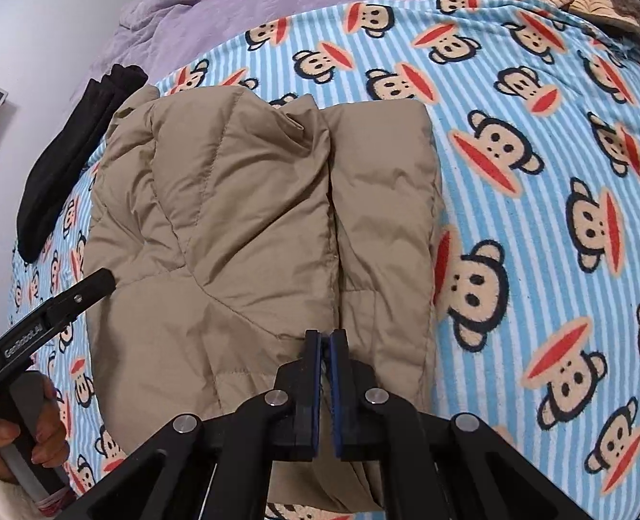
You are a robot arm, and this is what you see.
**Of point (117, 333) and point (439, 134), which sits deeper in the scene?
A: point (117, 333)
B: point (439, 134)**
B: point (439, 134)

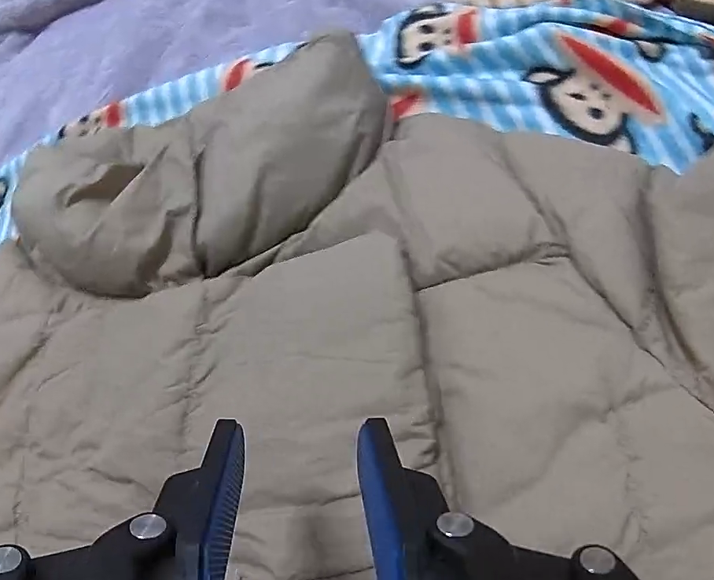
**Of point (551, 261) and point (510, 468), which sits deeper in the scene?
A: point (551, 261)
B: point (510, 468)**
A: point (551, 261)

